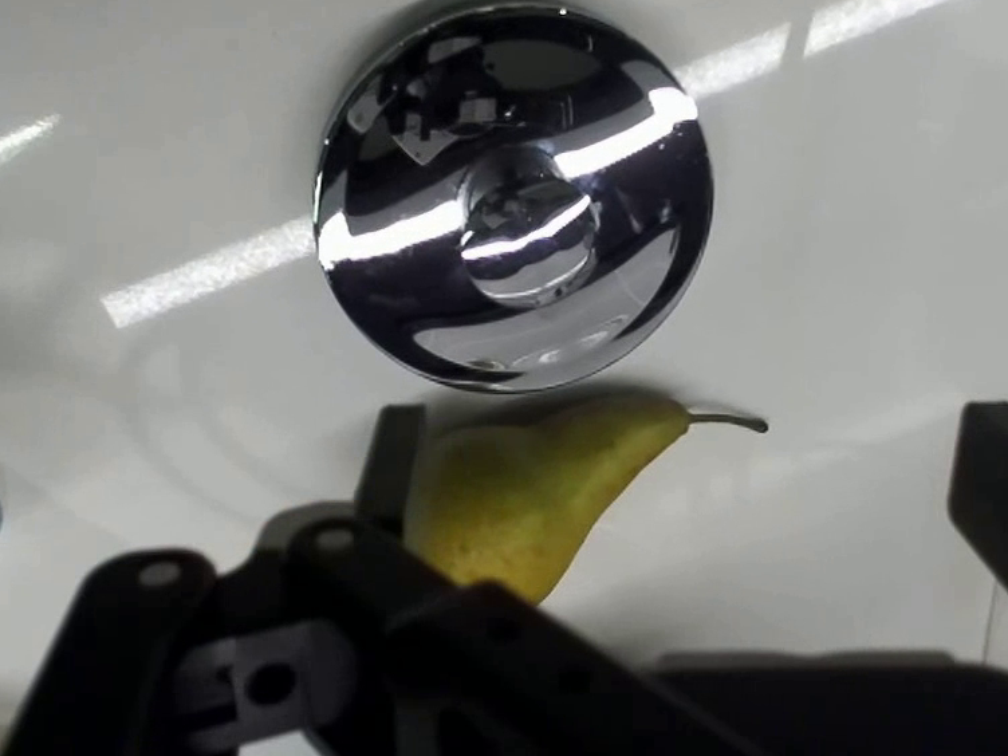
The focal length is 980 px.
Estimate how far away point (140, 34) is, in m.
0.288
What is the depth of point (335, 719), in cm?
11.6
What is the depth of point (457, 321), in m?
0.324
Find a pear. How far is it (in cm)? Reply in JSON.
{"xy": [512, 489], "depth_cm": 31.2}
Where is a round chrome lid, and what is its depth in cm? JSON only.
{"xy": [512, 192], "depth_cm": 30.5}
